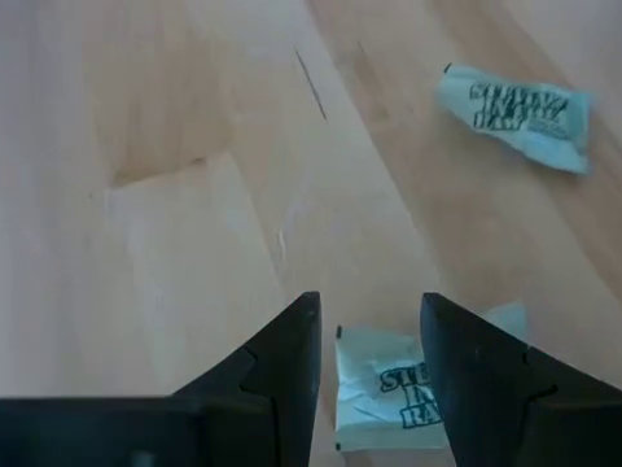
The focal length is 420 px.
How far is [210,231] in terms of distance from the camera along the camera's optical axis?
136 millimetres

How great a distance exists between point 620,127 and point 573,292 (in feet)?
0.211

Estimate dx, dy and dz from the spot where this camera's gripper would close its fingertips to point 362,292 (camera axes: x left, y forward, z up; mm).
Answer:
(1, 16, 2)

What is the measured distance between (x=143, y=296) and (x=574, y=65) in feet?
0.560

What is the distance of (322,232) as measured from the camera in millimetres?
133

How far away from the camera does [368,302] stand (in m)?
0.124

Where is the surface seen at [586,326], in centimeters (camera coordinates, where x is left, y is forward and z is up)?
(-8.0, 11.6, -2.7)

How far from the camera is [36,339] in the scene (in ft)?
0.419

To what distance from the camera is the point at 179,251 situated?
0.135 m

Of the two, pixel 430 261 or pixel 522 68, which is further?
pixel 522 68

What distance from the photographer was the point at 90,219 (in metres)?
0.141

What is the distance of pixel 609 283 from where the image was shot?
12.0 centimetres

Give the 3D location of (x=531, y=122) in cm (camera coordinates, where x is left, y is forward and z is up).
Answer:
(-7.2, 13.3, 3.6)

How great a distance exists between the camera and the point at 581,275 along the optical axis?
0.122 m

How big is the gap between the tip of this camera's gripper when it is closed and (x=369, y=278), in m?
0.019

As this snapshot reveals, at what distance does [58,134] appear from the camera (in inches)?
6.10

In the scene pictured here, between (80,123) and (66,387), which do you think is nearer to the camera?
(66,387)

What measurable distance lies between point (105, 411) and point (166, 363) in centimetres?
9.3

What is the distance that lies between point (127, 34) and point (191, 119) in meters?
0.052

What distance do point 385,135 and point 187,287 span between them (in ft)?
0.270

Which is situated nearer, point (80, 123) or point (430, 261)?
point (430, 261)

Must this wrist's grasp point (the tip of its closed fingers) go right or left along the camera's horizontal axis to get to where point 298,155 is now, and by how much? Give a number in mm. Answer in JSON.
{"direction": "left", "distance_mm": 20}

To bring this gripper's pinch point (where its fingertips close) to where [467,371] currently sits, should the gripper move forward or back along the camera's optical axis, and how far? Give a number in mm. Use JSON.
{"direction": "back", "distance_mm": 33}

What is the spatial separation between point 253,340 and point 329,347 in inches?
1.87

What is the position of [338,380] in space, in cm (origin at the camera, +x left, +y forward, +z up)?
(-0.8, 11.3, -4.0)
